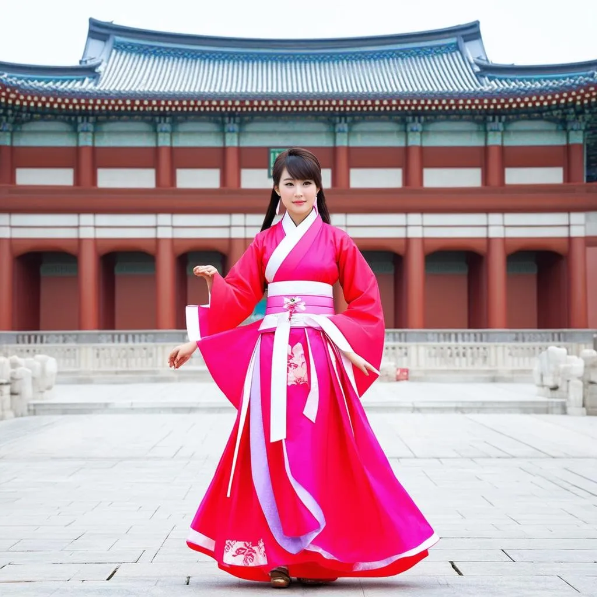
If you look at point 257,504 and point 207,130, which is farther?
point 207,130

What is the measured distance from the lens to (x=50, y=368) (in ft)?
40.0

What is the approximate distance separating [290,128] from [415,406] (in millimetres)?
12219

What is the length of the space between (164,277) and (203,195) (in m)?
2.35

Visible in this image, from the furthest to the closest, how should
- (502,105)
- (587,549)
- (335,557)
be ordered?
(502,105)
(587,549)
(335,557)

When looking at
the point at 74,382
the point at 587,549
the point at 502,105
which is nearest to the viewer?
the point at 587,549

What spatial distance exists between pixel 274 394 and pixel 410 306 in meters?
17.6

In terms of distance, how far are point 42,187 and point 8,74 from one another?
4.55 metres

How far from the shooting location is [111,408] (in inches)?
446

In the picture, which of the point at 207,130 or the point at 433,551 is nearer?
the point at 433,551

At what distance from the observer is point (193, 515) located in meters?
4.78

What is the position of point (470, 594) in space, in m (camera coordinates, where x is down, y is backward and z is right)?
(1.14, -3.10, 0.66)

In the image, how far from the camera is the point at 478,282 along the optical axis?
21859mm

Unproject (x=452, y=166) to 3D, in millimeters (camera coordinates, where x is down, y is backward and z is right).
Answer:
(-3526, -21469, 4102)

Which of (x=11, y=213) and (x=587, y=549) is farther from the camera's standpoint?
(x=11, y=213)

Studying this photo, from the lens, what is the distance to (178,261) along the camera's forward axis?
22469mm

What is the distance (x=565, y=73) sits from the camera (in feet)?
76.5

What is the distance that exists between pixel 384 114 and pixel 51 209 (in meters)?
9.00

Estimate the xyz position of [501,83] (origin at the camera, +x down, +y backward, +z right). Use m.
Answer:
(-6.16, -23.06, 5.83)

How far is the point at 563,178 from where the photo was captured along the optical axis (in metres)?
21.3

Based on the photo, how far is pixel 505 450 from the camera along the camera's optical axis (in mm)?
7527

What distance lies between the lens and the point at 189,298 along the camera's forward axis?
2309 centimetres

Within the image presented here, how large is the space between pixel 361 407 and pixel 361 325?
0.36 metres
